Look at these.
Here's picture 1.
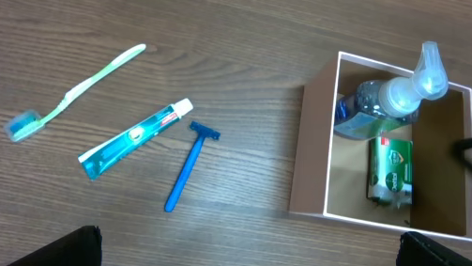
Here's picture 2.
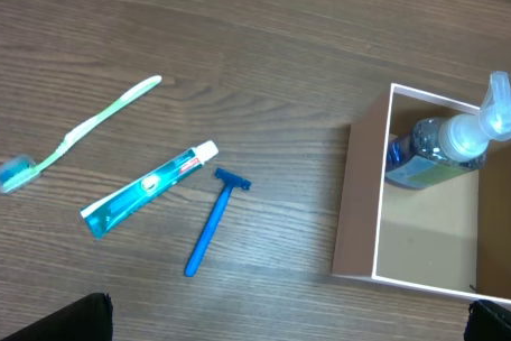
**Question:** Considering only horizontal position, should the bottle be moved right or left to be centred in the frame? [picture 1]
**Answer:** left

